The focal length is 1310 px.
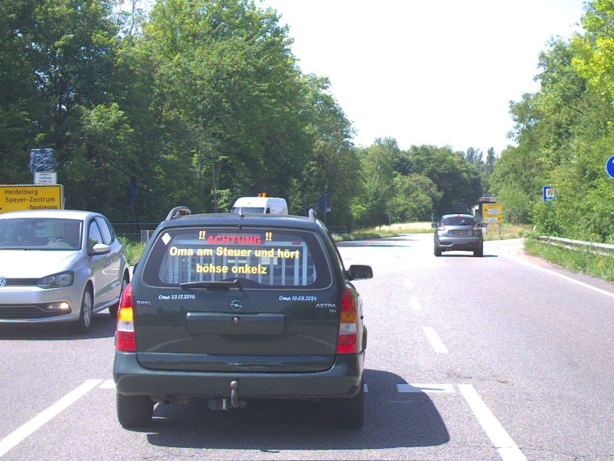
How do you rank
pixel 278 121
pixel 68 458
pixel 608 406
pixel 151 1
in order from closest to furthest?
pixel 68 458, pixel 608 406, pixel 151 1, pixel 278 121

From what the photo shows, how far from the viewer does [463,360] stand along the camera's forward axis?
13.1m

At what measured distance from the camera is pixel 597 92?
52916 millimetres

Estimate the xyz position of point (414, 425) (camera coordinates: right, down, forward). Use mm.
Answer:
(751, 1356, 9198)

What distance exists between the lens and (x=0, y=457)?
25.9 ft

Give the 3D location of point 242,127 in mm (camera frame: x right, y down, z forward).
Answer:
(-3646, -5763, 73984)

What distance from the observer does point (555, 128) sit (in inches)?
2732

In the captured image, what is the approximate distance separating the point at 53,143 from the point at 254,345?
52673 millimetres

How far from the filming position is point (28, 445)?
823 cm

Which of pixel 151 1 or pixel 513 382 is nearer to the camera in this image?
pixel 513 382

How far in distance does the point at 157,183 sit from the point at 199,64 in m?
9.63

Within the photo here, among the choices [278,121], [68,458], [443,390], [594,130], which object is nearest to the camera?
[68,458]

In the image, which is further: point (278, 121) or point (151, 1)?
point (278, 121)

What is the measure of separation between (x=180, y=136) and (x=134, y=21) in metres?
6.59

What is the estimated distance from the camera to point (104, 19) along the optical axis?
214 feet

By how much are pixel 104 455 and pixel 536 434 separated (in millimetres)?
2922

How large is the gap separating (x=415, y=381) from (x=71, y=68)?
180 feet

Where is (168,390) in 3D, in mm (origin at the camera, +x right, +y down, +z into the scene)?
(-843, 964, 8007)

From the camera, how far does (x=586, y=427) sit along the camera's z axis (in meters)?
9.02

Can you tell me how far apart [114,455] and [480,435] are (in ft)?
8.13

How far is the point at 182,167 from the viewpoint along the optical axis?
69935 mm

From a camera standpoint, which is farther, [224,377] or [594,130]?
[594,130]

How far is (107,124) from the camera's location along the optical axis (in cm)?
6288
